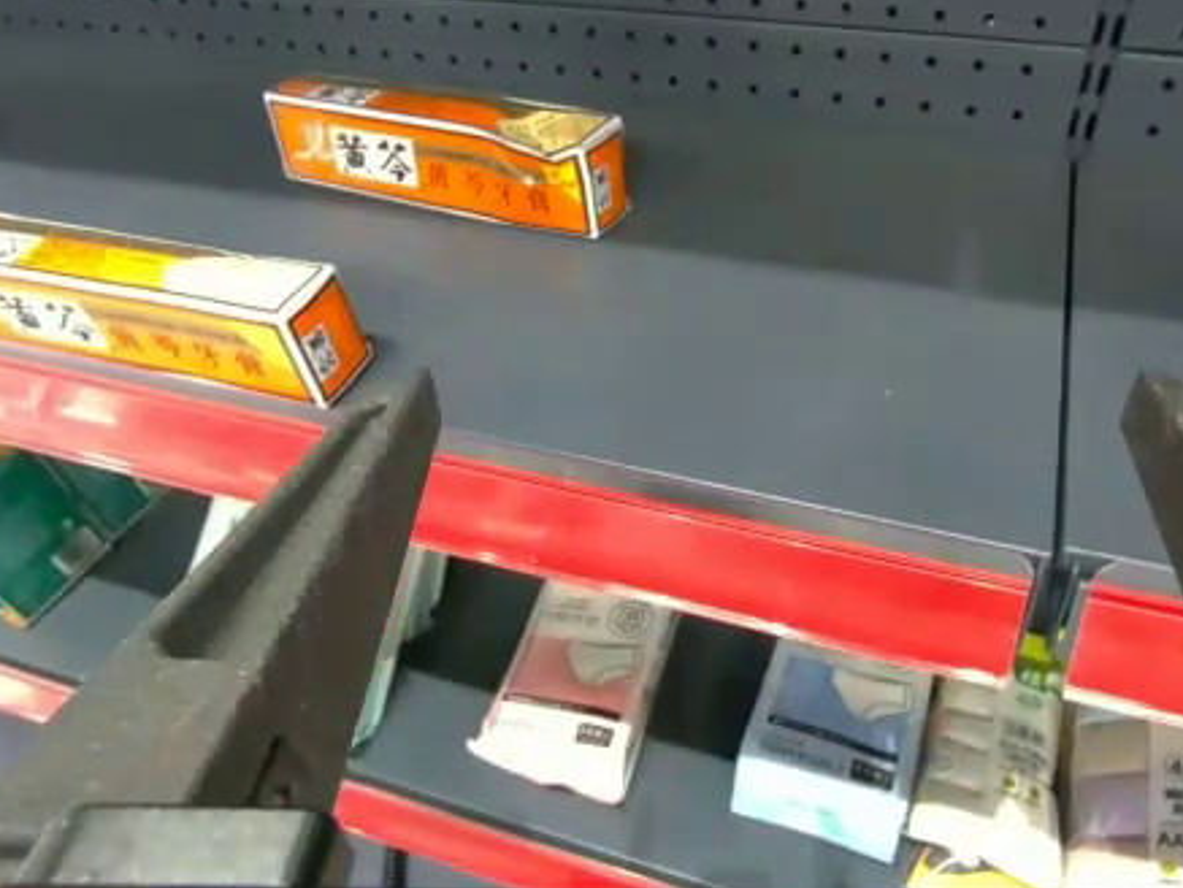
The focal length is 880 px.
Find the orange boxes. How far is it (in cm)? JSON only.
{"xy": [131, 299], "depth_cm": 32.2}
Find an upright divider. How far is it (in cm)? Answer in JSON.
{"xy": [1070, 299], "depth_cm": 37.4}
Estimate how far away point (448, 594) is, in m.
0.764
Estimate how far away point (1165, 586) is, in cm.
27.3
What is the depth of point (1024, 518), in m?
0.290
